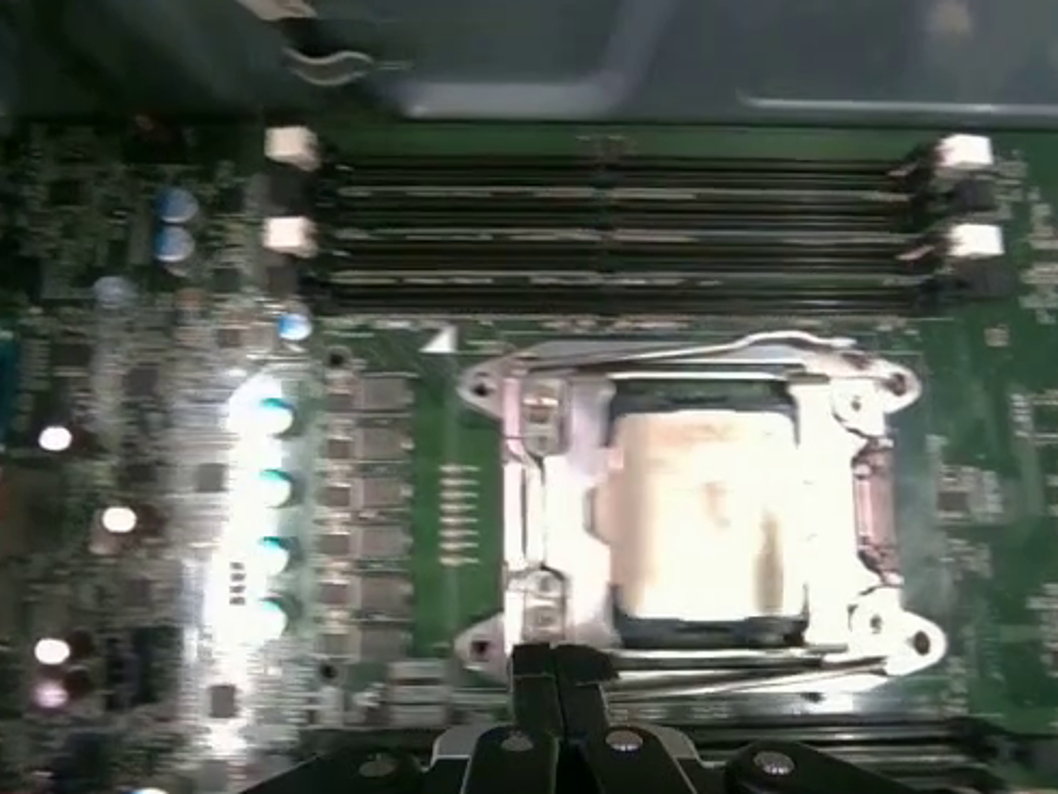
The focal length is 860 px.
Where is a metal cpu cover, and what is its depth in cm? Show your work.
Pixel: (695, 492)
Endpoints: (700, 677), (703, 346)
Span in pixels = √((703 − 700)² + (677 − 346)²) = 331 px
Real span ≈ 7.1 cm
Depth = focal length × real span ÷ span in pixels = 860 × 7.1 ÷ 331 = 18.4 cm
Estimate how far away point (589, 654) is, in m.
0.151
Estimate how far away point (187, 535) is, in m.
0.183
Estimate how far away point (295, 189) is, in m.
0.179
